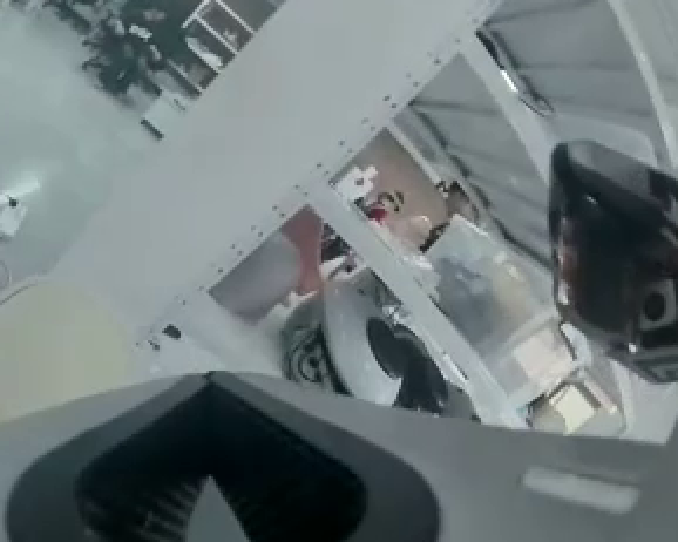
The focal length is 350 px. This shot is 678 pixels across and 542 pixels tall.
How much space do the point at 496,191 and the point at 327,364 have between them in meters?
0.861

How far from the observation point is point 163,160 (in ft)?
1.670

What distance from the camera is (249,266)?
922 mm

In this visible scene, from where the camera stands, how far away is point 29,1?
2224 mm

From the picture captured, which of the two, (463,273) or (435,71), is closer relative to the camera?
(435,71)

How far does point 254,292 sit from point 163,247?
393 mm

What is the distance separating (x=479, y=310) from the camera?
4.261ft

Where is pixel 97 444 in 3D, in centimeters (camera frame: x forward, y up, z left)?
(6.3, -4.1, 4.8)

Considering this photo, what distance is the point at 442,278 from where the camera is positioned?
1.411m

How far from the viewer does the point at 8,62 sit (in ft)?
5.132

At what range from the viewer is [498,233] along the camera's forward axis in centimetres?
162.3

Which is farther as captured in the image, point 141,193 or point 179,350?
point 179,350

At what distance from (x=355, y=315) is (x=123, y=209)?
74.5cm

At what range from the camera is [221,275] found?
73.9 cm

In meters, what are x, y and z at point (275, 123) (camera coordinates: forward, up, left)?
(0.532, 0.234, 0.090)

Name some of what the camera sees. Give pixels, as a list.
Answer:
- cream lid (22, 357)

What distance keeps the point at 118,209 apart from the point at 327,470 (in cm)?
59.9

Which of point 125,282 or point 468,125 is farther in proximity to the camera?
point 468,125
